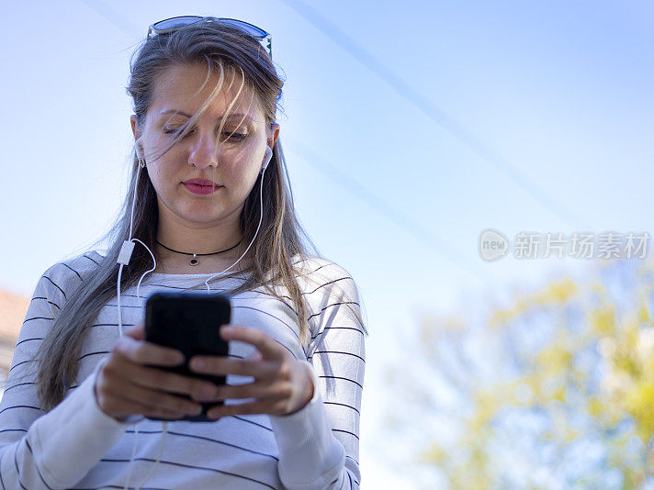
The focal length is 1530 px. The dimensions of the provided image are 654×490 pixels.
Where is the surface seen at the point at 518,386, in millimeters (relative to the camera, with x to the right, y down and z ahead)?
(2271, 1683, 18187)

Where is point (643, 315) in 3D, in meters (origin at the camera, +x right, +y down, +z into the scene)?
(3.36, 0.75, 16.27)

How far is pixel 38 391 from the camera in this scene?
2.11 metres

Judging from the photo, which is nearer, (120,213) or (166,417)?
(166,417)

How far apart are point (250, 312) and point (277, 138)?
0.59 meters

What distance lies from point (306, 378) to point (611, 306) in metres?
15.5

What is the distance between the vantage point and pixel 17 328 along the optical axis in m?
17.8

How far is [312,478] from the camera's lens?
69.2 inches

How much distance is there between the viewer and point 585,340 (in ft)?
56.5

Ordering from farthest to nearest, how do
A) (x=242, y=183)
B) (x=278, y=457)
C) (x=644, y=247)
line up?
(x=644, y=247)
(x=242, y=183)
(x=278, y=457)

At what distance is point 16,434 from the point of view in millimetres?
2034

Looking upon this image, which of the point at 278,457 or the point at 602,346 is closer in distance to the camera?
the point at 278,457

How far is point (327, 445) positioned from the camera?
67.8 inches

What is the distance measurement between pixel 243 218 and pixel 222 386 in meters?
1.18

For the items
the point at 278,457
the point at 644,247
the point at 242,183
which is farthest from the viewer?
the point at 644,247

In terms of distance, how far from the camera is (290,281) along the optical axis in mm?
2345

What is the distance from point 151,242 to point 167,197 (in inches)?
10.0

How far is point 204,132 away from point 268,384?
88 cm

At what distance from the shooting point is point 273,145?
2.67 meters

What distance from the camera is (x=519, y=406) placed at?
17843mm

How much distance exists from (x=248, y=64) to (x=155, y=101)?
0.16 metres

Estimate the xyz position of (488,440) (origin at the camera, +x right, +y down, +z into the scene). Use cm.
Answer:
(189, 230, 1795)

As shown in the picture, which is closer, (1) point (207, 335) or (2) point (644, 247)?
(1) point (207, 335)
